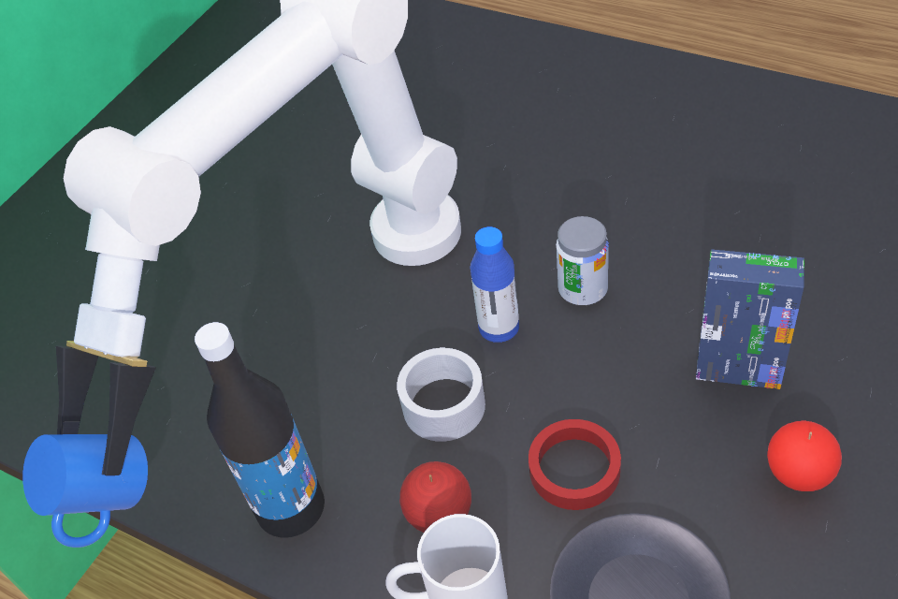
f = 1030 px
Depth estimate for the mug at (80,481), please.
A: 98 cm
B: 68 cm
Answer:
A
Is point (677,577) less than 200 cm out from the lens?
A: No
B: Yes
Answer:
B
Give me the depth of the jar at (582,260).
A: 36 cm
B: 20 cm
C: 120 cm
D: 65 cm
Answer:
C
